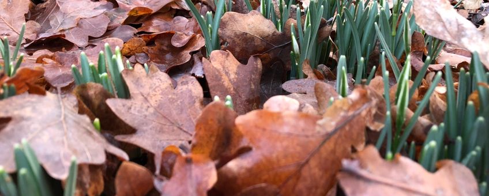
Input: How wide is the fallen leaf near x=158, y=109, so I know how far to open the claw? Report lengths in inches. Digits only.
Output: 2.6
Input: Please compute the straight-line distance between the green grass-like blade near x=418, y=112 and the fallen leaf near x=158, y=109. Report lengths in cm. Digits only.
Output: 18.1
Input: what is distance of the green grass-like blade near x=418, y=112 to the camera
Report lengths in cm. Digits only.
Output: 42.3
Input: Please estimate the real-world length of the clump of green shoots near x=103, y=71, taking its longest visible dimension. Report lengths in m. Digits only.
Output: 0.055
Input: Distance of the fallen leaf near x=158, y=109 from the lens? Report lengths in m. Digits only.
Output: 0.470
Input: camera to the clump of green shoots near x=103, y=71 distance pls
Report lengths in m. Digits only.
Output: 0.512
